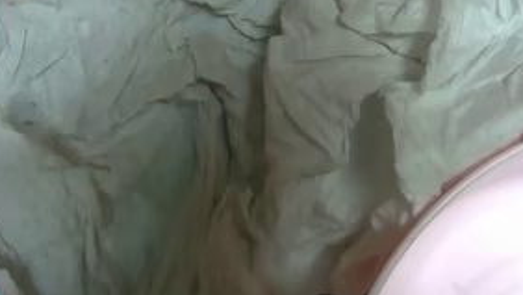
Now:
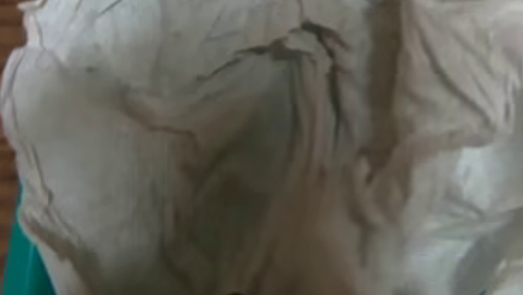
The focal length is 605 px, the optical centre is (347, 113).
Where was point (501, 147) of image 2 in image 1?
[343, 173]
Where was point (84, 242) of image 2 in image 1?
[20, 256]
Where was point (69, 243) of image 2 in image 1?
[7, 258]
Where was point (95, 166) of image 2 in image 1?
[32, 200]
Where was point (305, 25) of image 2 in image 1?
[198, 80]
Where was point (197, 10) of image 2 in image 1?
[113, 71]
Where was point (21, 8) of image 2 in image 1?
out of view
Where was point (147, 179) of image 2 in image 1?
[74, 208]
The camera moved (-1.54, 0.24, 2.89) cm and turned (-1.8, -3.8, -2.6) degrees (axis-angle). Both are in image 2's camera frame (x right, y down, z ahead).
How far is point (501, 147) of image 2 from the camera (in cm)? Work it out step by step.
Same point in image 1: (343, 173)
Lens distortion: small
Without the rotation = (343, 173) rotated by (1.8, 3.8, 2.6) degrees = (381, 155)
Disparity in x = 381 - 501 = -120 px
Pixels from centre = 381 - 347 = 34 px
Depth = (focal length * move right - pixels from centre * move ahead) / disparity = (605 * (-1.54) - 34 * 2.89) / (-120) = (-931.7 - 98.26) / (-120) = -1029.96 / (-120) = 8.6 cm
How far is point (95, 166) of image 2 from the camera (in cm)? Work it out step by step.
Same point in image 1: (32, 200)
Lens distortion: small
Without the rotation = (32, 200) rotated by (1.8, 3.8, 2.6) degrees = (79, 165)
Disparity in x = 79 - 95 = -16 px
Pixels from centre = 79 - 347 = -268 px
Depth = (focal length * move right - pixels from centre * move ahead) / disparity = (605 * (-1.54) - (-268) * 2.89) / (-16) = (-931.7 - (-774.52)) / (-16) = -157.18 / (-16) = 9.8 cm
